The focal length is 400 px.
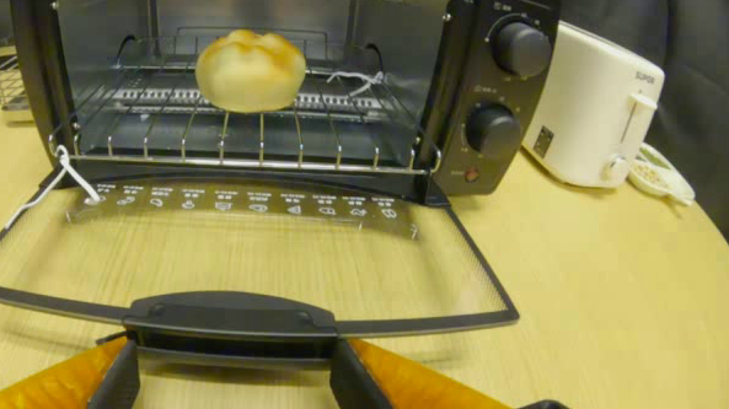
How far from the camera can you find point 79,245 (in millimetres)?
204

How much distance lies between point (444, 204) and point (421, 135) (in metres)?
0.063

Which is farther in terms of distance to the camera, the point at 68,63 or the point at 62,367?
the point at 68,63

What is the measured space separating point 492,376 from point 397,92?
24.0 centimetres

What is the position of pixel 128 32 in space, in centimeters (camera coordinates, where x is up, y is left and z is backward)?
(18.4, 20.1, -28.7)

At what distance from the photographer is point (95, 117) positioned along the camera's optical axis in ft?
0.781

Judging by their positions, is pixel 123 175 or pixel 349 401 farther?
pixel 123 175

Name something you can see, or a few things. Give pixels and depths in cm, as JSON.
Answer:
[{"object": "toaster oven", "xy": [491, 89], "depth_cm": 24.4}]

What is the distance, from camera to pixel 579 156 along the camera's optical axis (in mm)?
369

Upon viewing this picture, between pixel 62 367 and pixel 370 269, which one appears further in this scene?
pixel 370 269

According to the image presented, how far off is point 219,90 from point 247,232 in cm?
10.6

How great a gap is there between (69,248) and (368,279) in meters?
0.189

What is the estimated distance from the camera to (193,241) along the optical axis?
9.21 inches

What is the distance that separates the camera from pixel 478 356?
213mm

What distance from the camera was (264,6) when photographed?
0.368 m

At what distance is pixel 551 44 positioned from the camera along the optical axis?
0.225 metres

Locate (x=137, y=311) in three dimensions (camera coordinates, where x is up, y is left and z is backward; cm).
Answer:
(-5.0, 8.6, -13.4)

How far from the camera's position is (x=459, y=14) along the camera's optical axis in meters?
0.211
